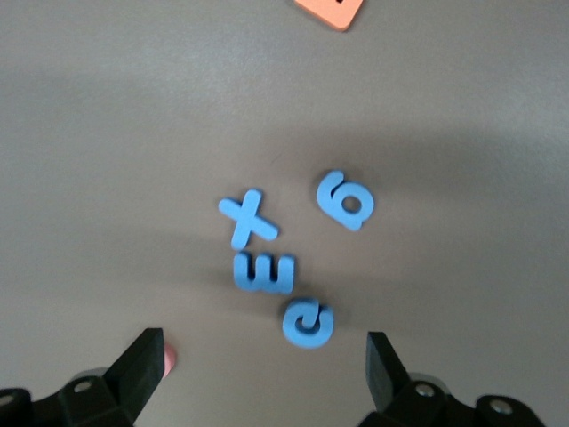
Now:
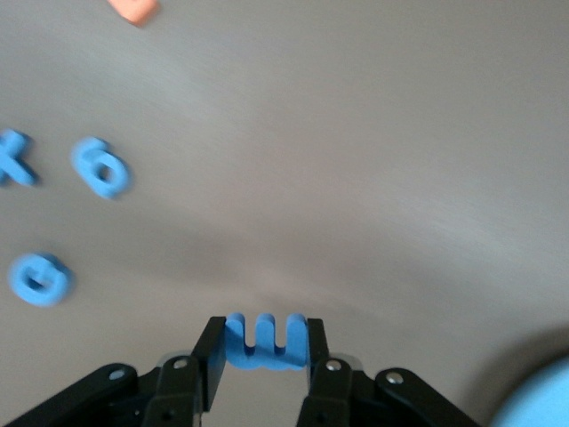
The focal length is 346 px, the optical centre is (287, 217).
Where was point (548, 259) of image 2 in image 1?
out of view
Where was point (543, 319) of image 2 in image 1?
out of view
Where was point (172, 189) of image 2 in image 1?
[422, 198]
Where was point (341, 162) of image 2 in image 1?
out of view
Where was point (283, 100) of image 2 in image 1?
[540, 53]
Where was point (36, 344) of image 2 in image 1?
[315, 381]
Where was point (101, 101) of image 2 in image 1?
[325, 129]
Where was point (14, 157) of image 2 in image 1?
[256, 214]
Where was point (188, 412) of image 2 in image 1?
on the gripper
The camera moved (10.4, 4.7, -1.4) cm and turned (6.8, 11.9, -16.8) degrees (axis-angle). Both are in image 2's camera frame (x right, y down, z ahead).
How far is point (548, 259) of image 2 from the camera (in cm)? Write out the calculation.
In image 1: out of view, so can't triangulate
Depth by eye ≈ 23.6 cm
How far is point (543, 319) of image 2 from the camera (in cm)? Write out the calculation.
In image 1: out of view, so can't triangulate
Depth by eye ≈ 24.2 cm
